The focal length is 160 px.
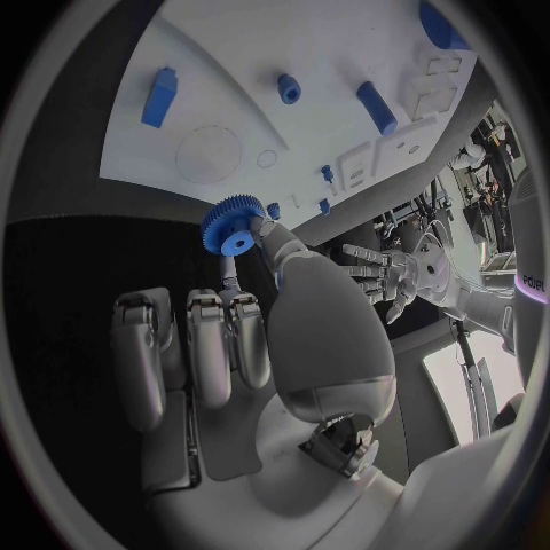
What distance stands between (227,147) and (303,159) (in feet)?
0.304

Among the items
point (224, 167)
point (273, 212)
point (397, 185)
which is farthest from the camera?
point (397, 185)

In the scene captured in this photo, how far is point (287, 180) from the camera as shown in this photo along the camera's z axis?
196 mm

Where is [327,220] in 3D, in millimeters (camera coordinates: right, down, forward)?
(171, -130, 437)

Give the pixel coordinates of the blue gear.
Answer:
(234, 225)

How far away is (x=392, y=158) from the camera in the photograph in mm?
184

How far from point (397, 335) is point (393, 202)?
283.9cm

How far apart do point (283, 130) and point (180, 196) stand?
0.400 feet

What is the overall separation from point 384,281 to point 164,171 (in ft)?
1.309

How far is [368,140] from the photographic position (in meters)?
0.138

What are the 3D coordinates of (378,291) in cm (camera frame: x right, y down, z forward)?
(24.4, 3.0, 29.8)

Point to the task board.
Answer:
(219, 69)

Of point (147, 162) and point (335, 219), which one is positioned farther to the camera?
point (335, 219)

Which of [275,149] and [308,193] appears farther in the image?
[308,193]

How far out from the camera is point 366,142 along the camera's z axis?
14.2 centimetres

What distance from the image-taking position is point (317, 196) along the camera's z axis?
0.892ft

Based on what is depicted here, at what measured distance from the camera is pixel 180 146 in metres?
0.093

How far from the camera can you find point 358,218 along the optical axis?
1.741ft

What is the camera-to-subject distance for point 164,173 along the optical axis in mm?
109
